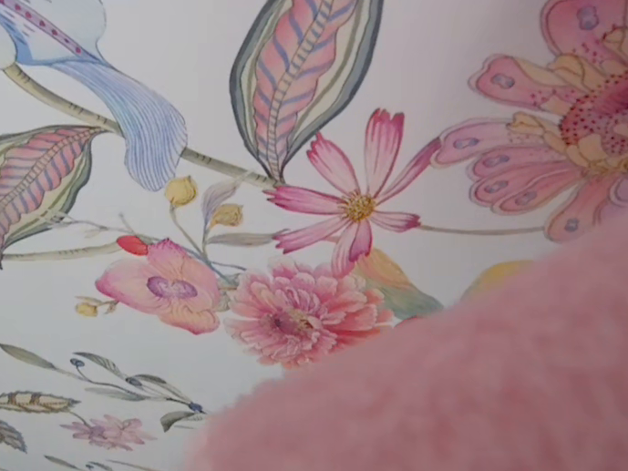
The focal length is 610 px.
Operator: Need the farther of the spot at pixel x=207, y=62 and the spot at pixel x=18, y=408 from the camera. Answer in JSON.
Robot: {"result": "spot at pixel x=18, y=408"}
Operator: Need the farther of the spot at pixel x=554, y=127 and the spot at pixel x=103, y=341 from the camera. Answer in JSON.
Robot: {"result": "spot at pixel x=103, y=341"}
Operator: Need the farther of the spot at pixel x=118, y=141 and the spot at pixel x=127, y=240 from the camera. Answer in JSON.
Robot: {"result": "spot at pixel x=127, y=240"}
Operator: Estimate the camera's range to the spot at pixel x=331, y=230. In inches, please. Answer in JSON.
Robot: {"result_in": 13.0}
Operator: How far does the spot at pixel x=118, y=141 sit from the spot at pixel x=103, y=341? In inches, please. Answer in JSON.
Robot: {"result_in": 8.0}
